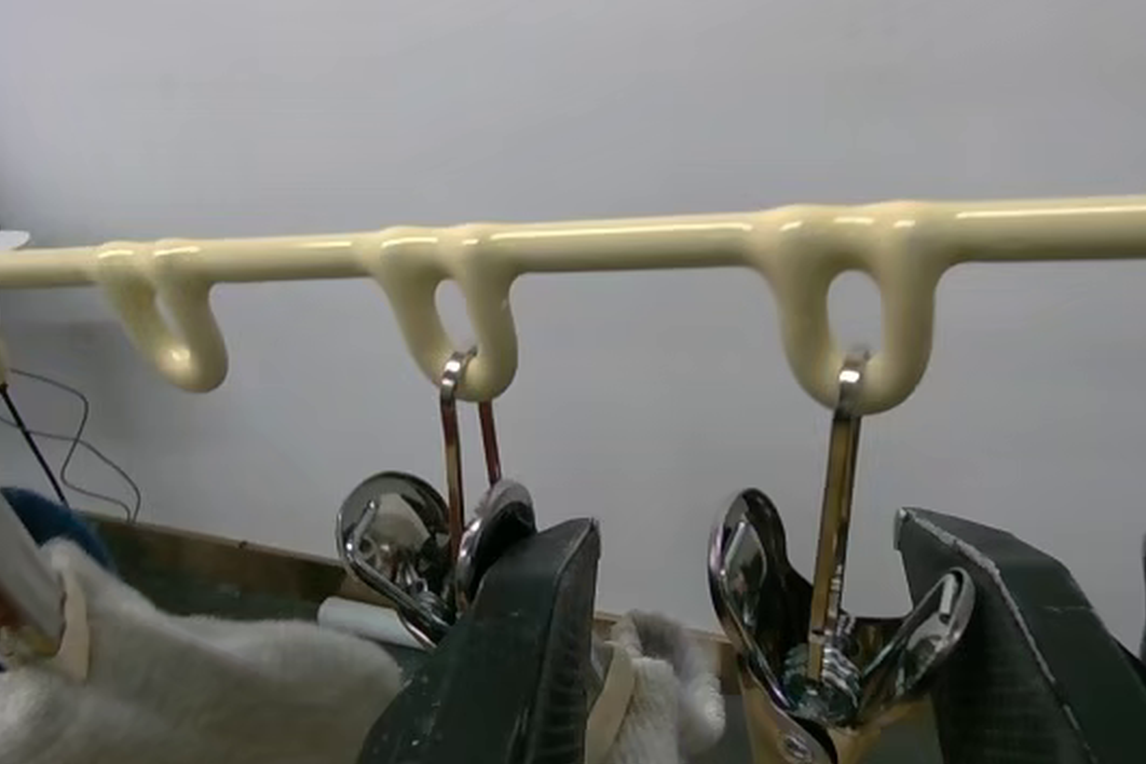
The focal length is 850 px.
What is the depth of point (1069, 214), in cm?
8.5
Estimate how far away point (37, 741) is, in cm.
12.4
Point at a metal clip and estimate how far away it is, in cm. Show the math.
Location: (829, 678)
Edge pixels: (713, 532), (925, 699)
Size in pixels = √((925 − 713)² + (699 − 532)²) = 270 px
Physical size ≈ 2.9 cm
Depth = focal length × physical size / size in pixels = 850 × 2.9 / 270 = 9.1 cm
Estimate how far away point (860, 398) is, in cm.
10.4
